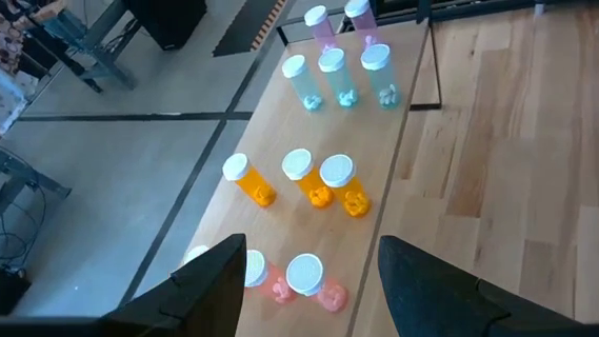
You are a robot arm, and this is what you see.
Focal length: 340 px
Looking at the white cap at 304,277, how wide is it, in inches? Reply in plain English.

1.0 in

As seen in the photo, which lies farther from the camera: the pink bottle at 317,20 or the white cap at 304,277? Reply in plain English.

The pink bottle is deeper.

